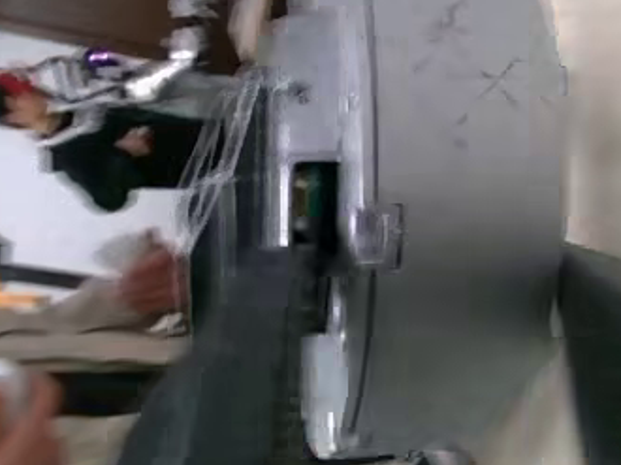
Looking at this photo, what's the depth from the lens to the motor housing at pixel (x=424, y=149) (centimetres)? 8.2 cm
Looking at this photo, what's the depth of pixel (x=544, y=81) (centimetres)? 8.6 cm
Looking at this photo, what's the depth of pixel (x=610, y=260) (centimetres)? 8.6 cm
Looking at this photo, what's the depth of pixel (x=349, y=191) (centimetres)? 8.7 cm
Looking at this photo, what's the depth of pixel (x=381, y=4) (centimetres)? 8.8 cm
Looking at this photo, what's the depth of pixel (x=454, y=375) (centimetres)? 9.2 cm
